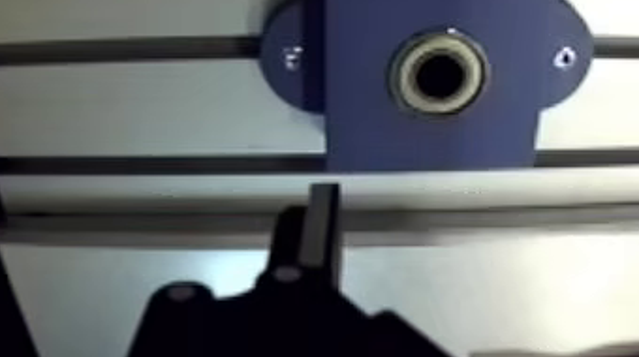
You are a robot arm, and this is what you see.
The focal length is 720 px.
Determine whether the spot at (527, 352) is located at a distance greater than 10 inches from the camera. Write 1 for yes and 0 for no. 1
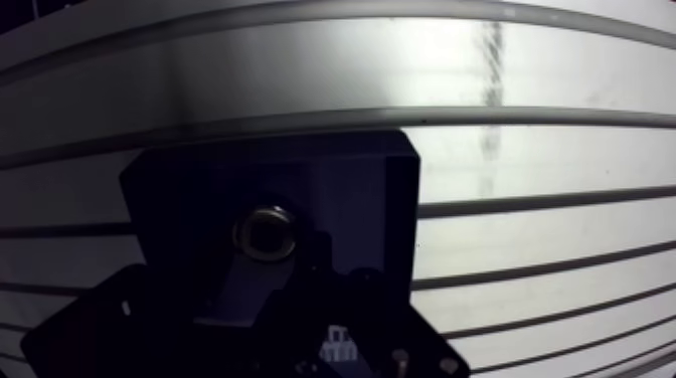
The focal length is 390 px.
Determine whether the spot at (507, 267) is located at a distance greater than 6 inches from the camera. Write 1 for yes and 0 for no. 1
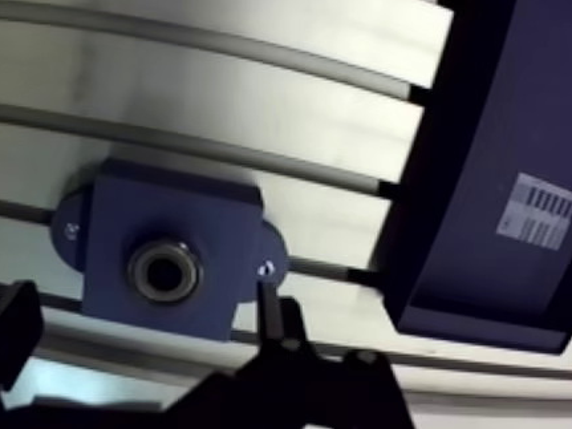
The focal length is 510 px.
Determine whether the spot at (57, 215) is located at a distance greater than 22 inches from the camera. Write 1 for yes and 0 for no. 0
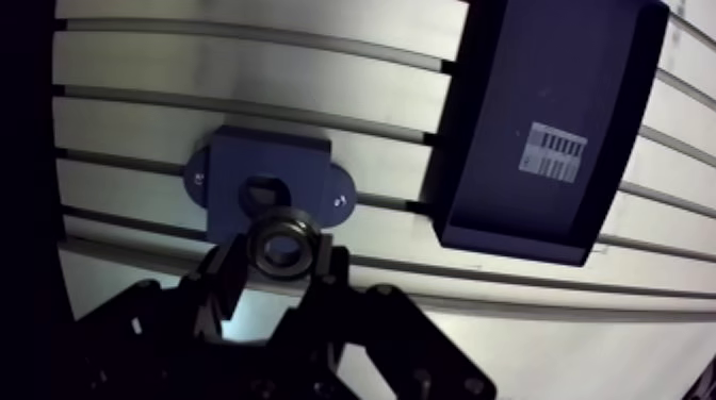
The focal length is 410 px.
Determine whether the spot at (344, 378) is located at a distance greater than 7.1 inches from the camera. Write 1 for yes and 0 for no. 1
